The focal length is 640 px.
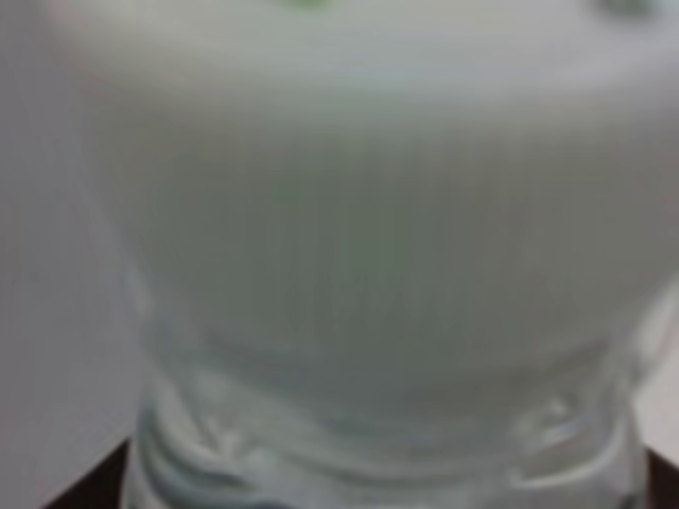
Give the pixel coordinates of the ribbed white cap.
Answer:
[350,212]

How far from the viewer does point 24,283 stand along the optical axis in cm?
22.9

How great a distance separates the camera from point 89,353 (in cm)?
23.0

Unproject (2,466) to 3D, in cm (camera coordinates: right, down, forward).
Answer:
(-11.0, 6.6, 20.7)

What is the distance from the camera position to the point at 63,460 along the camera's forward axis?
0.681 ft

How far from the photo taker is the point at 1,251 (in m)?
0.229

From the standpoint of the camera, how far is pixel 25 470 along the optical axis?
0.678 feet

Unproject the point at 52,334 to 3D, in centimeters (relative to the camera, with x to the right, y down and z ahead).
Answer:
(-10.5, 2.7, 23.4)

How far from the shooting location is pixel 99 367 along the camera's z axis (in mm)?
227

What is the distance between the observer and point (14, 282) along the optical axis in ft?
0.751

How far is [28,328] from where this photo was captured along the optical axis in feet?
0.756
